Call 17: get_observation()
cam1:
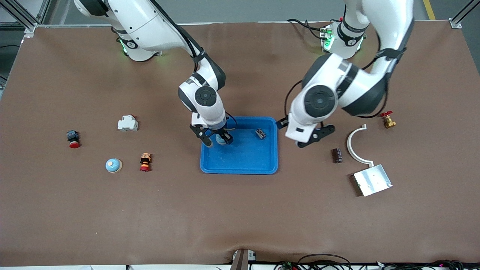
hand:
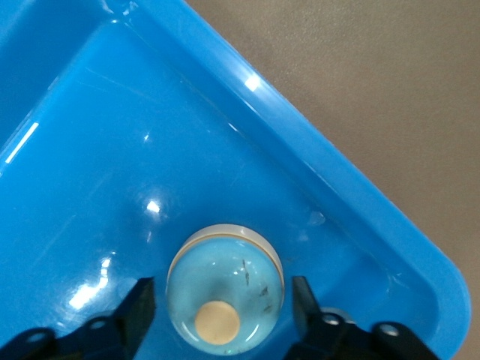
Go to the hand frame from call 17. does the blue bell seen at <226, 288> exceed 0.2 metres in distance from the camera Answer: No.
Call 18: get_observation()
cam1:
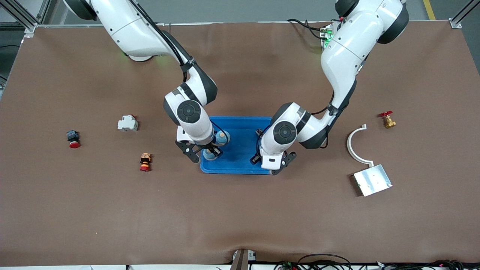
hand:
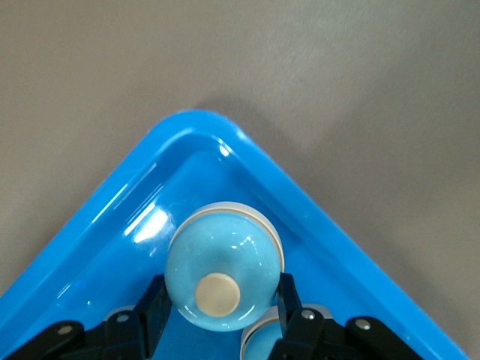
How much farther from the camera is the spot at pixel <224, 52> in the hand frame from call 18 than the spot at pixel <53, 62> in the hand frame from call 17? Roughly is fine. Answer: 0.04 metres.
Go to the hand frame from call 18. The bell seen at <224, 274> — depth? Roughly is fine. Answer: 0.12 metres.
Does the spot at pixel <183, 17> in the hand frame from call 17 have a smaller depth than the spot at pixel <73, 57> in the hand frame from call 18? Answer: Yes.
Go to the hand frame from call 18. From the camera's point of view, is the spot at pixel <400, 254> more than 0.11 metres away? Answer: Yes.
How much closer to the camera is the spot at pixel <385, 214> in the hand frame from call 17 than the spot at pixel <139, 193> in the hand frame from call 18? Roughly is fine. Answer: 0.05 metres.
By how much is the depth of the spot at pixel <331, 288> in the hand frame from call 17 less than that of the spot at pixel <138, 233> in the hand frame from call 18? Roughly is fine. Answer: 0.04 metres.
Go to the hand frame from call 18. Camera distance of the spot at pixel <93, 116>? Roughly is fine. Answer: 0.20 metres.
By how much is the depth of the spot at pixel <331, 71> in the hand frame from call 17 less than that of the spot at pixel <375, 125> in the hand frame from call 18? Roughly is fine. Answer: 0.04 metres.
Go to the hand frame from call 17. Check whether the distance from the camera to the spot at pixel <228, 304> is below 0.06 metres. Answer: No.
